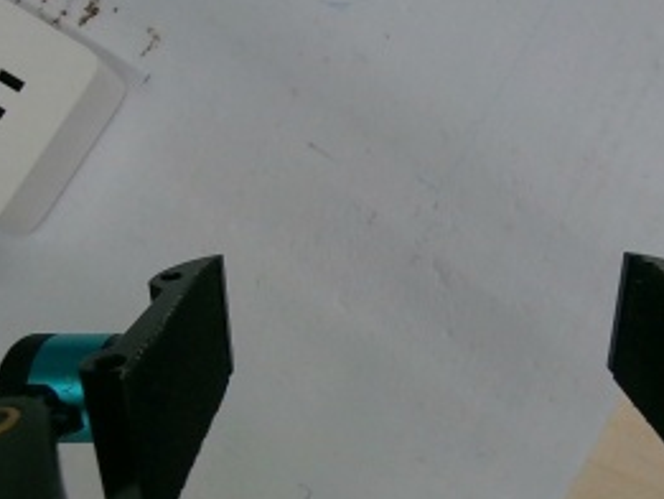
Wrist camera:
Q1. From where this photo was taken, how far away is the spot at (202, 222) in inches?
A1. 10.2 inches

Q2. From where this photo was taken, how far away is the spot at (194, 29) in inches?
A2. 10.6 inches

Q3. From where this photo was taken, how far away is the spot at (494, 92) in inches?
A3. 10.4 inches

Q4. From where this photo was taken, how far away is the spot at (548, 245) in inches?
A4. 10.0 inches

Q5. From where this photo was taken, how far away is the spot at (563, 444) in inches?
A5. 9.6 inches

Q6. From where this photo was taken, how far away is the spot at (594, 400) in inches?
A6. 9.7 inches

